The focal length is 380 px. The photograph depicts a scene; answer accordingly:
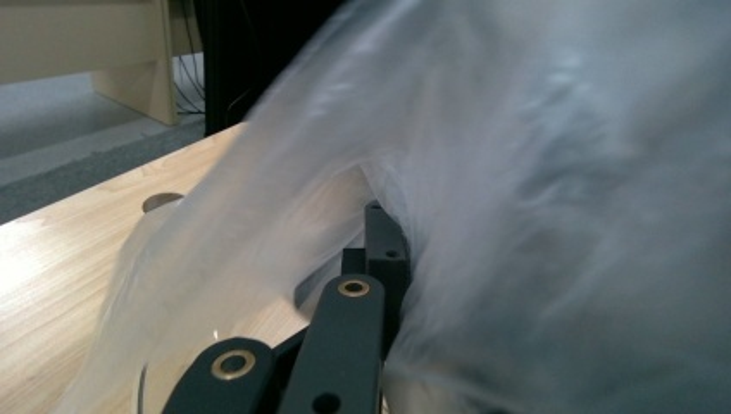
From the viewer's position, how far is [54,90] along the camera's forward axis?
1890 millimetres

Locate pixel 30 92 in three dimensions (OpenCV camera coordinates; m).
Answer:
(-1.654, -0.567, 1.833)

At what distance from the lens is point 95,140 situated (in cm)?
162.3

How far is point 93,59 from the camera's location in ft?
4.778

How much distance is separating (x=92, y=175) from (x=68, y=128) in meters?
0.417

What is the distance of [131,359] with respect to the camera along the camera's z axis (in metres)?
0.275

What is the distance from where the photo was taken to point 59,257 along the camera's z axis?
34.3 centimetres

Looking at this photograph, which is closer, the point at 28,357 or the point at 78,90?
the point at 28,357

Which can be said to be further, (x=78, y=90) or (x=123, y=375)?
(x=78, y=90)

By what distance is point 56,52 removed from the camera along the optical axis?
4.397ft

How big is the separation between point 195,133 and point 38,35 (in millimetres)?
670

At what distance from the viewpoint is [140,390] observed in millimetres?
263

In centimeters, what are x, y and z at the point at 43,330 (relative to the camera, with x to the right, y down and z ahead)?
(-24.9, 9.5, 28.7)

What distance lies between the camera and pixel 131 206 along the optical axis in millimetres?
416

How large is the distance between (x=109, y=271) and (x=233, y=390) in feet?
1.195

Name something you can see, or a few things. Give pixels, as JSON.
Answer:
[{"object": "bag", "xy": [559, 214]}]

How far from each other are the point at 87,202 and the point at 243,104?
1278 millimetres

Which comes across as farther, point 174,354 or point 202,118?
point 202,118
